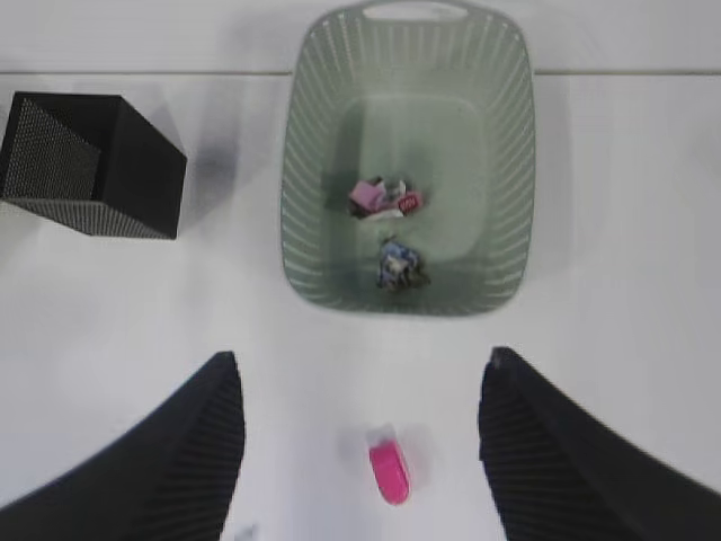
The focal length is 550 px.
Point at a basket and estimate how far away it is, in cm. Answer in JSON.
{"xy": [321, 169], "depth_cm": 43.0}
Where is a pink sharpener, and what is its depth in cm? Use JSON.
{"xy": [390, 469], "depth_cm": 35.8}
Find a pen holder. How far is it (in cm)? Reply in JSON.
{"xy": [90, 163], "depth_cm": 43.4}
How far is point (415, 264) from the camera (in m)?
0.406
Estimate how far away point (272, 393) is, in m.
0.407
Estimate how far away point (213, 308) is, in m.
0.424
